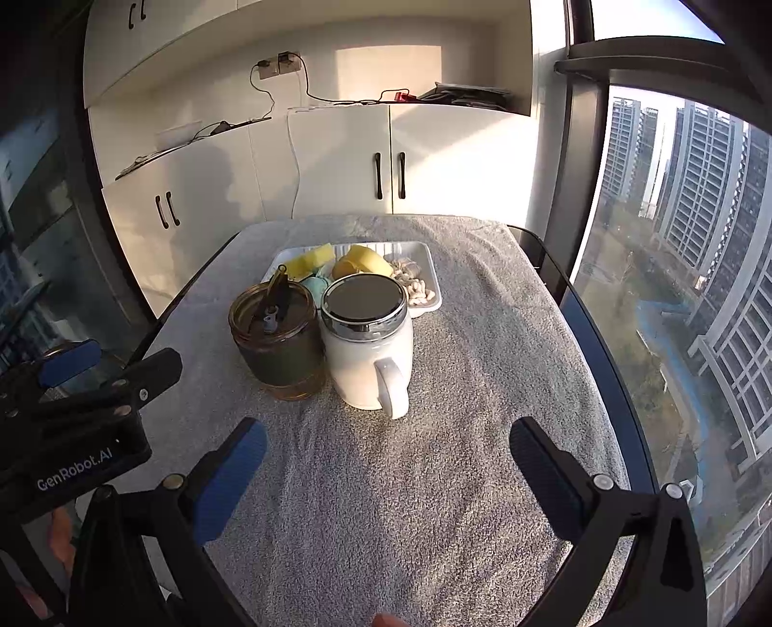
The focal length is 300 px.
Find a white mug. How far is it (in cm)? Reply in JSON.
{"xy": [365, 320], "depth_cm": 23.0}
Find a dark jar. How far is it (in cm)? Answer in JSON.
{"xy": [285, 360], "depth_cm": 25.8}
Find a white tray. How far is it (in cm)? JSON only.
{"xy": [390, 251], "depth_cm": 51.2}
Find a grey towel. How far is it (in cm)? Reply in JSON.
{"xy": [416, 519], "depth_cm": 22.0}
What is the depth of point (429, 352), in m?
0.36
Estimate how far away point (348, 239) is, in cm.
59.3
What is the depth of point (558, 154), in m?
0.57
